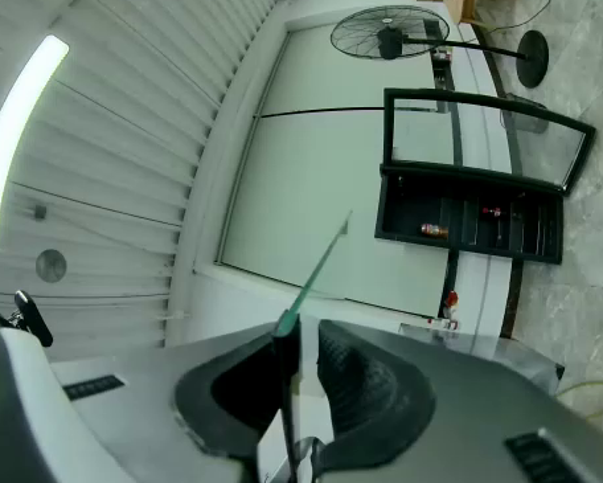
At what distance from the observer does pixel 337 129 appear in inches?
63.01

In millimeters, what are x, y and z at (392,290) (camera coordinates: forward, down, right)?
(1370, 367, 653)

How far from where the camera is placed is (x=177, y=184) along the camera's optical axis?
1.704 meters

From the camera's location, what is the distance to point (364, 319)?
1230mm

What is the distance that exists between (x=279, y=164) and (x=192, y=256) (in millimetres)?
1206

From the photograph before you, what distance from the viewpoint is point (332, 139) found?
5.300 ft

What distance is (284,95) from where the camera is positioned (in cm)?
187.0

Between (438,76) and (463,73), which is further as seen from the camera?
(438,76)

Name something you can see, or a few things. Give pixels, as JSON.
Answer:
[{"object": "glass shelf", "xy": [315, 270]}]

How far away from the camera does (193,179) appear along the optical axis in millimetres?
1855

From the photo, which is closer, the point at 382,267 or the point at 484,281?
the point at 484,281

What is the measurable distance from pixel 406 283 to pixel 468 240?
537 mm

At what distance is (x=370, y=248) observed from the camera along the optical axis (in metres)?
1.447

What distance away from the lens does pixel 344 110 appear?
62.46 inches

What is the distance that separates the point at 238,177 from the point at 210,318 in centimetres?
140.2

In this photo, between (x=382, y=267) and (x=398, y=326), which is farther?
(x=382, y=267)

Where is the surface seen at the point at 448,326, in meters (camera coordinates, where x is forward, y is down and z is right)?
(1.035, 0.551, 0.903)

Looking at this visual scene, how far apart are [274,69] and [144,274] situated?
8.881ft
